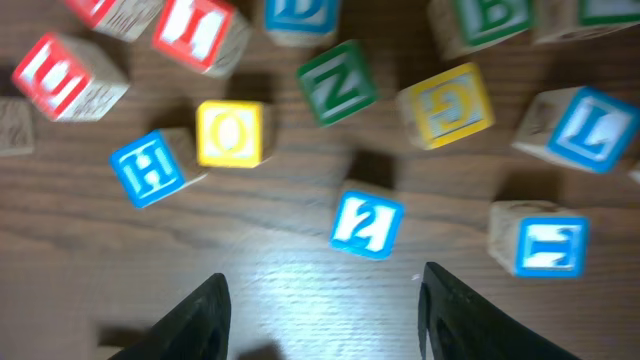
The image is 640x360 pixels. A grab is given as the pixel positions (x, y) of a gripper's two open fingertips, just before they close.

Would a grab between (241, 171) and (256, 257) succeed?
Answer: No

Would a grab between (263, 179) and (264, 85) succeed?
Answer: Yes

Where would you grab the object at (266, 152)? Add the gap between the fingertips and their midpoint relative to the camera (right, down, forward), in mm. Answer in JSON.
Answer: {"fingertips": [[245, 83], [260, 178]], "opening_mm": 51, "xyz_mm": [-34, -25, 175]}

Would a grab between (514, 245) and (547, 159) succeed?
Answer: No

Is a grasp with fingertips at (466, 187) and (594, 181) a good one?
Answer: No

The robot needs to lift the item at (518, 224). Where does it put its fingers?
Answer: [[446, 260], [598, 184]]

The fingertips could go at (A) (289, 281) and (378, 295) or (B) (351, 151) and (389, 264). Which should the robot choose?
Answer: B

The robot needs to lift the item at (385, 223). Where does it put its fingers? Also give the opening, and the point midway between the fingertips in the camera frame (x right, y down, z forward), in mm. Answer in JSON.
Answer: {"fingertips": [[315, 199], [410, 224]], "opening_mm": 53, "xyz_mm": [25, 19, 178]}

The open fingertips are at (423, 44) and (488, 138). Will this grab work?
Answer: No

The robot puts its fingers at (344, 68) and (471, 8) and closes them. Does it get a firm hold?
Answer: No

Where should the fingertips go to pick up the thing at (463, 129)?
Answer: [[384, 130], [486, 85]]

